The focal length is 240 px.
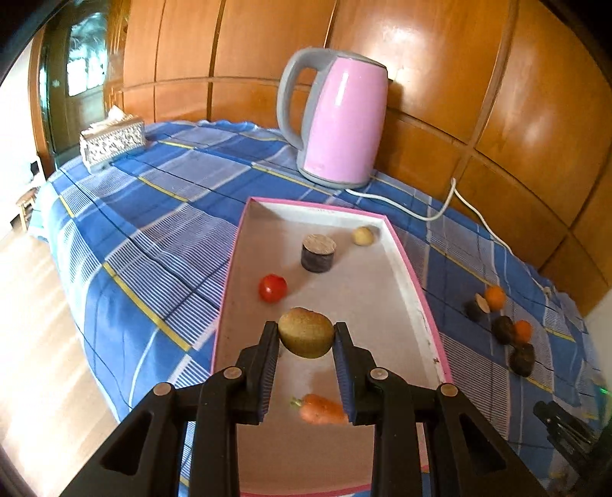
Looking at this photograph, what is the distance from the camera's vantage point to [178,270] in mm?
214

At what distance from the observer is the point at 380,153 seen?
48.4 cm

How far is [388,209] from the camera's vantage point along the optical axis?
370mm

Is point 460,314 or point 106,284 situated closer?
point 106,284

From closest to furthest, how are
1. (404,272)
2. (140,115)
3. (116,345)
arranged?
(116,345), (404,272), (140,115)

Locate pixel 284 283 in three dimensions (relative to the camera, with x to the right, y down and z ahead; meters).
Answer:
(-0.017, 0.015, 0.206)

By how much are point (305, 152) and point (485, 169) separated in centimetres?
40.5

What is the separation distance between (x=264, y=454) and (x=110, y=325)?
0.614 ft

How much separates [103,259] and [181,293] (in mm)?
129

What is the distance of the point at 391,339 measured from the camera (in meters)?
0.20

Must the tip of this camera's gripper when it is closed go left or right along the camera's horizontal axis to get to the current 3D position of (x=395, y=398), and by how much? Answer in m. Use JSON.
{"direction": "right", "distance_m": 0.029}

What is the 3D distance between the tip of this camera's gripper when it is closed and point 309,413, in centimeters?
6.2

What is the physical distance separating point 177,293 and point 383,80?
16.01 inches

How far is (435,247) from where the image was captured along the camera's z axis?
332mm

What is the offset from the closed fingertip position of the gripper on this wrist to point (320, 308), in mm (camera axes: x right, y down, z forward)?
(15, 4, 85)

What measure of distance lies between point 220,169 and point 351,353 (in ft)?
1.32

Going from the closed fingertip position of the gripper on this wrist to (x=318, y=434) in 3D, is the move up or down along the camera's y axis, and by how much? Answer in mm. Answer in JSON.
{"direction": "down", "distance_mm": 86}

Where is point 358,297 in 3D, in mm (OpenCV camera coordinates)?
(55, 31, 232)

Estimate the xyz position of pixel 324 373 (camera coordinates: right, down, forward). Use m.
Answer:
(0.017, 0.085, 0.173)

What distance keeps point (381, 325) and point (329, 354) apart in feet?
0.20

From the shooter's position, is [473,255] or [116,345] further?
[473,255]

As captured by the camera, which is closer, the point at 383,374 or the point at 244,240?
the point at 383,374

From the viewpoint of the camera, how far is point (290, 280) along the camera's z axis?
9.14 inches

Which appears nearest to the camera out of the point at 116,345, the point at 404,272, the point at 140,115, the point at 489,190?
the point at 116,345

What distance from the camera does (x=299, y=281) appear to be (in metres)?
0.23

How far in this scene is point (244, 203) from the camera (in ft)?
1.04

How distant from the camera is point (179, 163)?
38.9cm
